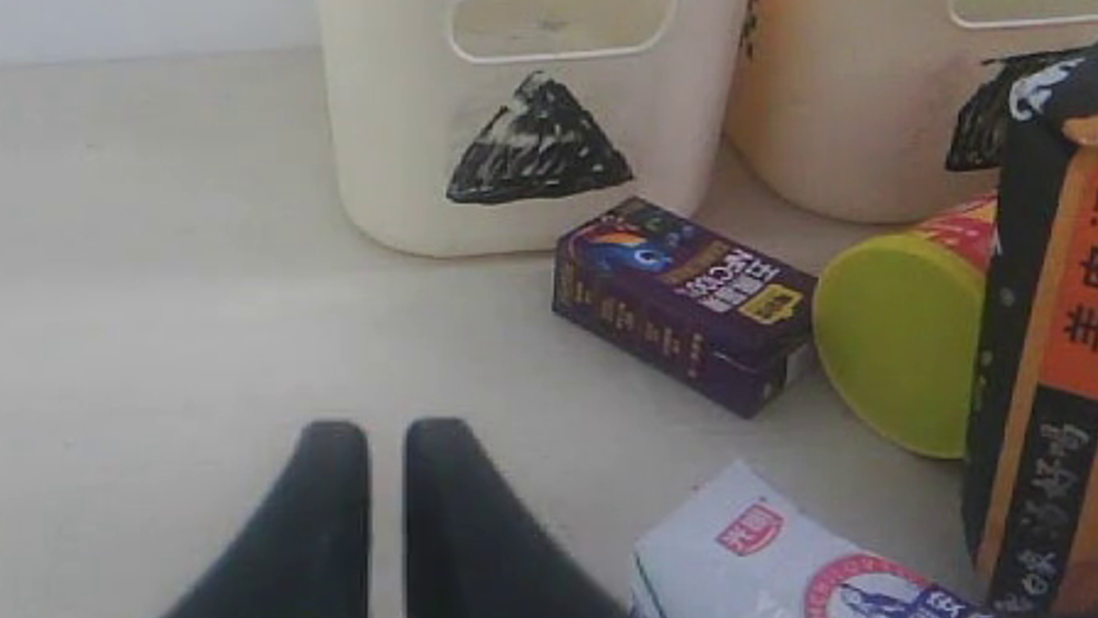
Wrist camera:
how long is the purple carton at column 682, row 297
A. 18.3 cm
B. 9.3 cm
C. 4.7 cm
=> B.
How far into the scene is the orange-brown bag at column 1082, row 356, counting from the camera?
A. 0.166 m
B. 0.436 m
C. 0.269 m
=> C.
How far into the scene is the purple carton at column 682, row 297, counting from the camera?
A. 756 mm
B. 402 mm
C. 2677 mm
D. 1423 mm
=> B.
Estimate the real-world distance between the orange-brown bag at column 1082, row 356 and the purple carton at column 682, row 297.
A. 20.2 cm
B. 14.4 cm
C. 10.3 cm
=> B.
